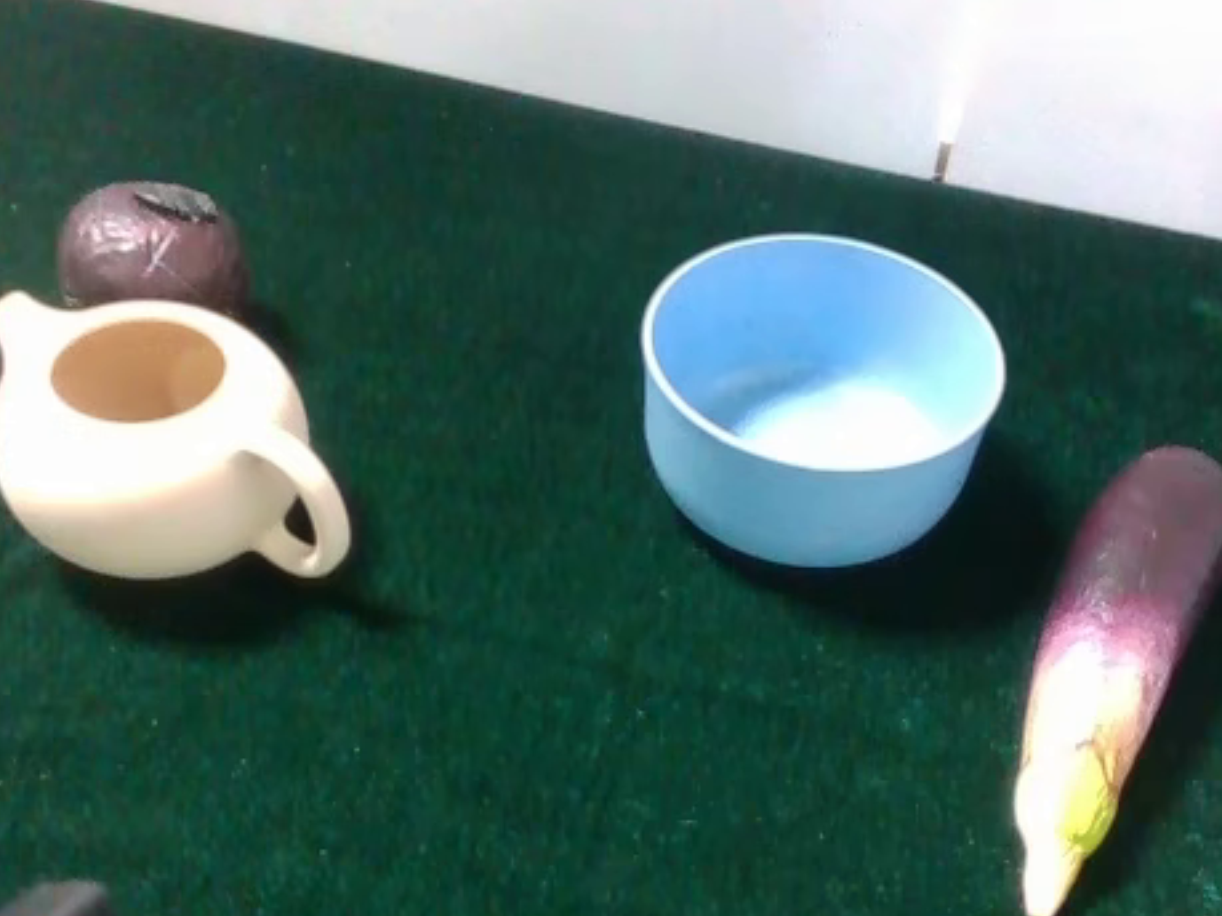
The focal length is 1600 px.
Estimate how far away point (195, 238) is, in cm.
52.2
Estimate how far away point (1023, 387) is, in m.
0.584
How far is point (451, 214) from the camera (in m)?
0.627
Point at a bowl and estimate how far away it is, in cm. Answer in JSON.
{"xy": [826, 379], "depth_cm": 56.7}
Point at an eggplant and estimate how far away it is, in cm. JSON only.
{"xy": [1146, 568], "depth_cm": 47.1}
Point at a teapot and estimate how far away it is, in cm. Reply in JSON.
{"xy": [150, 454], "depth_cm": 44.5}
